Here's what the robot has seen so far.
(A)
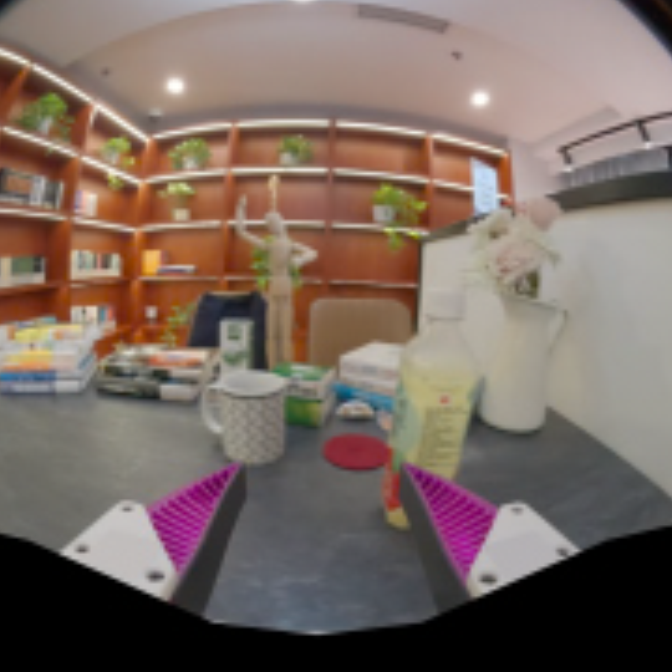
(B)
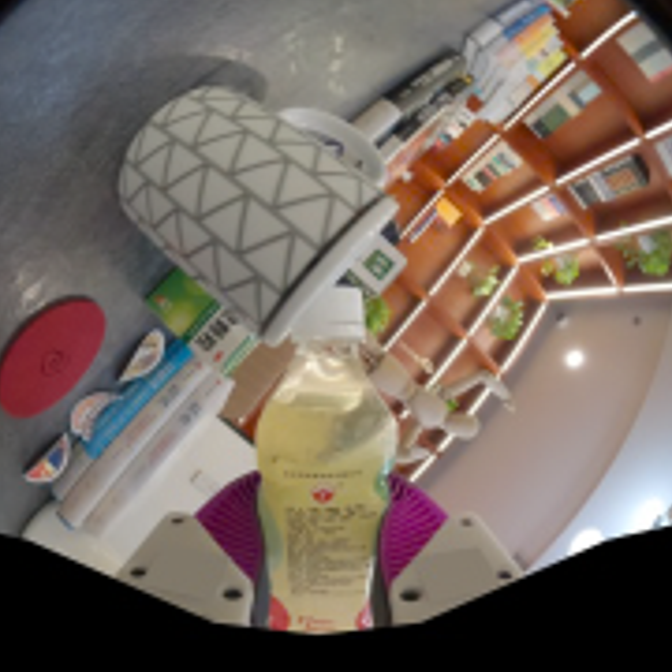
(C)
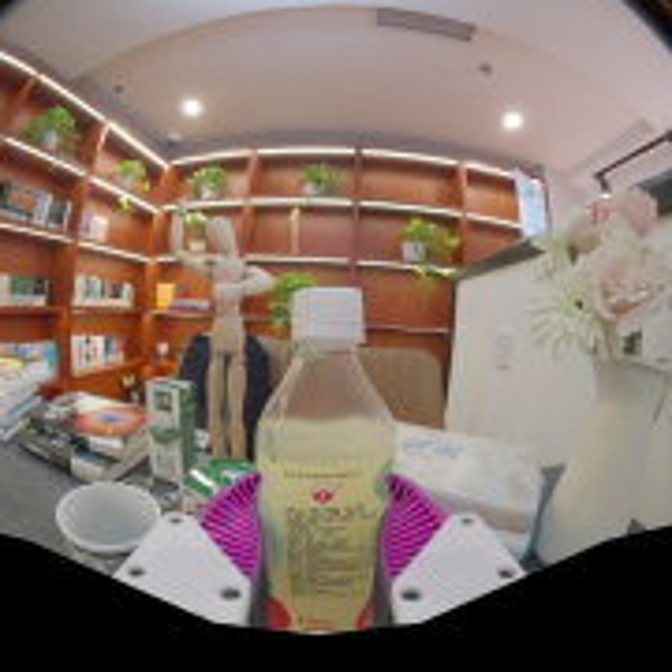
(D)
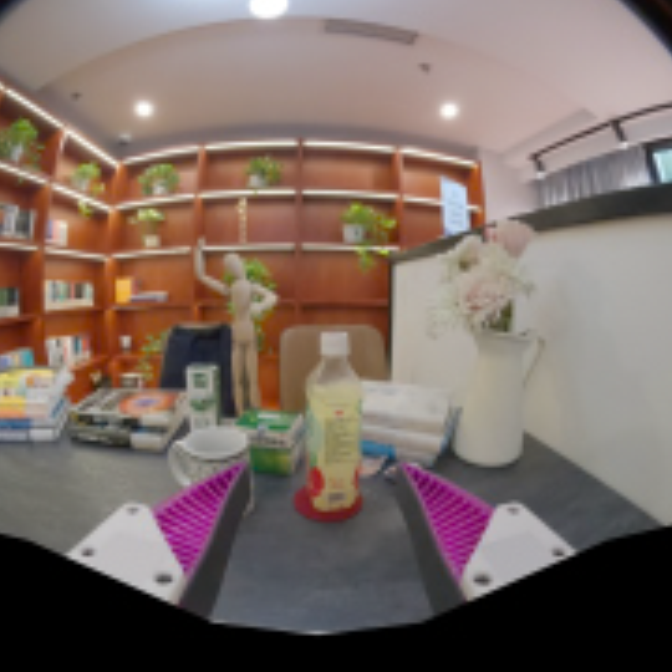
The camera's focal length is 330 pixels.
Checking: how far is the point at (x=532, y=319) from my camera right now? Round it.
0.55 meters
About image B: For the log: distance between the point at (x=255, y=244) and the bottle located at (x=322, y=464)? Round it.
0.07 meters
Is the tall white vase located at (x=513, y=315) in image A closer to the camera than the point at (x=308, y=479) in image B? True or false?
false
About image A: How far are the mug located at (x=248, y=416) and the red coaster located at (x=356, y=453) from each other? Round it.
0.15 meters
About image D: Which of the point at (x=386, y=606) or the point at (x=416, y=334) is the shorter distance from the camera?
the point at (x=386, y=606)
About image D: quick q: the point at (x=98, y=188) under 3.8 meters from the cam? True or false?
true
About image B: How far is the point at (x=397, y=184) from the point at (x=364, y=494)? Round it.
2.72 meters
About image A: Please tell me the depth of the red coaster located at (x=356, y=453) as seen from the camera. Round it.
0.40 meters
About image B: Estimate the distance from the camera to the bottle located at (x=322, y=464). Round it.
0.10 meters
